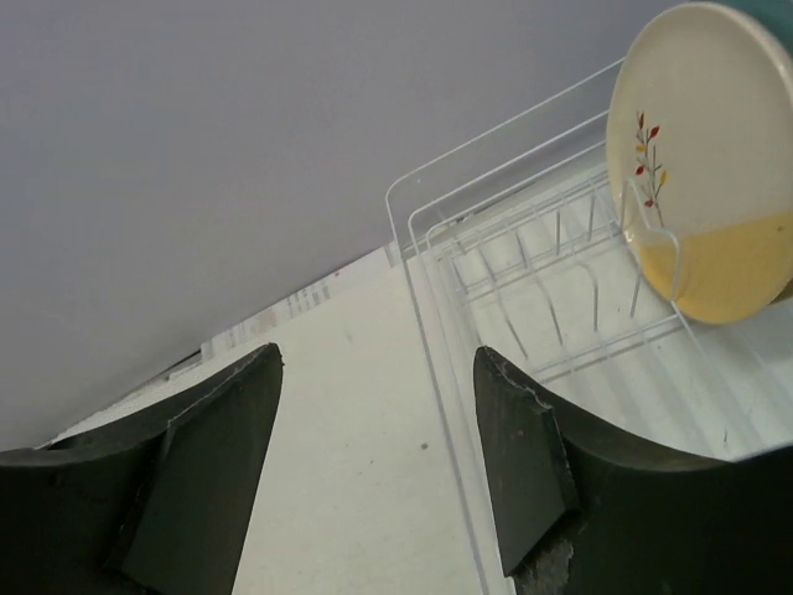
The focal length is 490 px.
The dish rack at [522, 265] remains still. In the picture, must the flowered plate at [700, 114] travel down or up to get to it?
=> Down
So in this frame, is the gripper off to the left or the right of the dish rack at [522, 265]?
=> Left
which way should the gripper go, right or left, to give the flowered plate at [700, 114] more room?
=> Left
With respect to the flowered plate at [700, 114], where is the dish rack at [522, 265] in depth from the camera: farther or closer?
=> Farther
